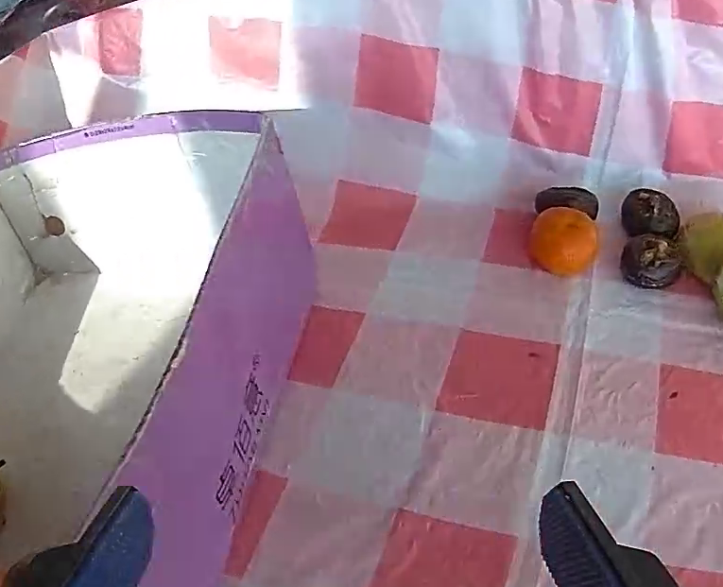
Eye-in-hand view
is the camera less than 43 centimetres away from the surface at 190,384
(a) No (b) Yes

b

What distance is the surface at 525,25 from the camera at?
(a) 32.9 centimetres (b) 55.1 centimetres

a

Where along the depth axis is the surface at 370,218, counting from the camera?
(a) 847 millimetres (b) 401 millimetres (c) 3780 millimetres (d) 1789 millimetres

b

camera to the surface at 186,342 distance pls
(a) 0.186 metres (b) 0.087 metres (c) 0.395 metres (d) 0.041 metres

a

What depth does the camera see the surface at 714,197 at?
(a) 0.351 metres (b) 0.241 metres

a

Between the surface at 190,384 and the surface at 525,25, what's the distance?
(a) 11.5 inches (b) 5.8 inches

a

